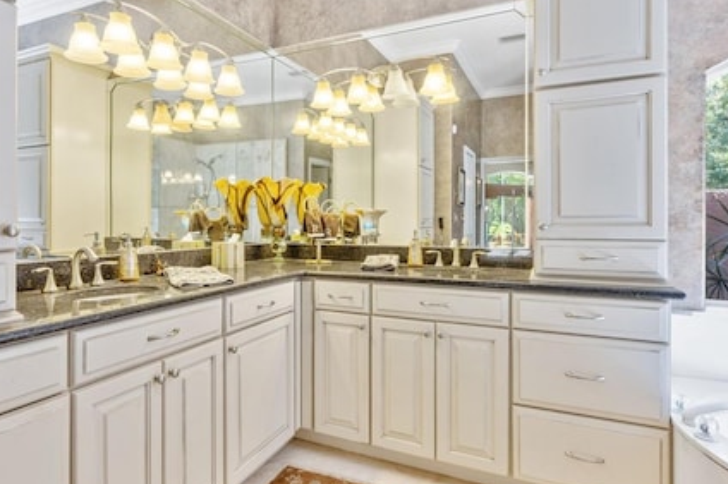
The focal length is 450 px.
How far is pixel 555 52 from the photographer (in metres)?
1.98

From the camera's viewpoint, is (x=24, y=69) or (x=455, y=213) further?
(x=455, y=213)

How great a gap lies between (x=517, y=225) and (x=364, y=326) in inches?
39.6

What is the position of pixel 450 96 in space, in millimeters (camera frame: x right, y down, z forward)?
(487, -843, 2589)

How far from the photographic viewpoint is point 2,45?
3.59 feet

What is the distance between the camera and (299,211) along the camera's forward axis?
2.96 metres

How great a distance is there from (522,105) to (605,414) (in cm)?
154

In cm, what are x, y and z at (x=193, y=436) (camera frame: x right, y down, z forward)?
(-63, 70, 165)

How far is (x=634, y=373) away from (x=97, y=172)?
2363 millimetres

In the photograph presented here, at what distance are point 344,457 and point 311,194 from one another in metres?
1.52

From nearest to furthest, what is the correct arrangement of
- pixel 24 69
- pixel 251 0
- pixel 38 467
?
1. pixel 38 467
2. pixel 24 69
3. pixel 251 0

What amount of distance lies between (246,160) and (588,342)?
2.10 m

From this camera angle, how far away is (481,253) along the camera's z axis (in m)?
2.57

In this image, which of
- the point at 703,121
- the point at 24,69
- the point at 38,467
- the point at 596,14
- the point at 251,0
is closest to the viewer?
the point at 38,467

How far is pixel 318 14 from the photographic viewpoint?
2.95 meters

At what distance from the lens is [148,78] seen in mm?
2068

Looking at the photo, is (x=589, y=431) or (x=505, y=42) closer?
(x=589, y=431)

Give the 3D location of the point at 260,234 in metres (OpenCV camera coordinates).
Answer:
(-0.71, -0.06, 2.98)

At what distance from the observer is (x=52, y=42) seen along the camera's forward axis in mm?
1669

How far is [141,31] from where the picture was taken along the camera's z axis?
6.63ft

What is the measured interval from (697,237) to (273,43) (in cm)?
275

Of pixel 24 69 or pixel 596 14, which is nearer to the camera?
pixel 24 69

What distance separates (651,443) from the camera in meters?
1.87
